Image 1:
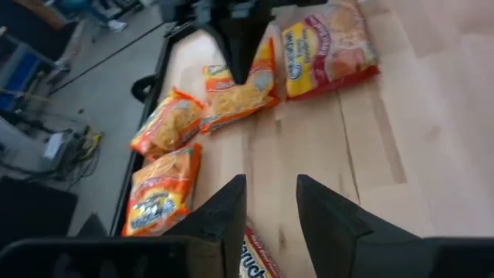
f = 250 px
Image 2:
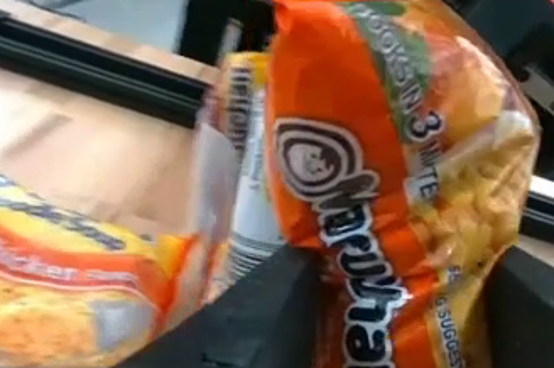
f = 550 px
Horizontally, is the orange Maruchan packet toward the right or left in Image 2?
right
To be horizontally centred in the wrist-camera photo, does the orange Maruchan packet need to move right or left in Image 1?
right
